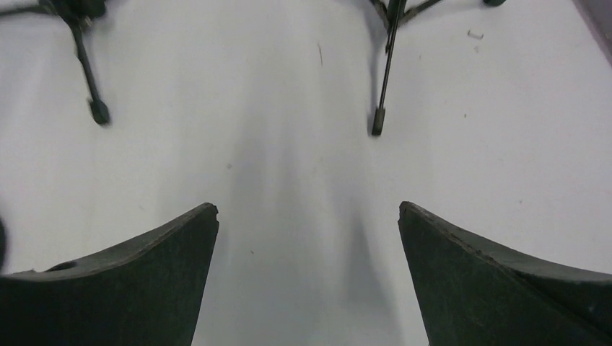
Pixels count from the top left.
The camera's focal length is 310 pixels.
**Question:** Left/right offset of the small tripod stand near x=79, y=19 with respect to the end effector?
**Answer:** left 0.206 m

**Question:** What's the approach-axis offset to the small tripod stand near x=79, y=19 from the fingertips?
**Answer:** approximately 0.201 m

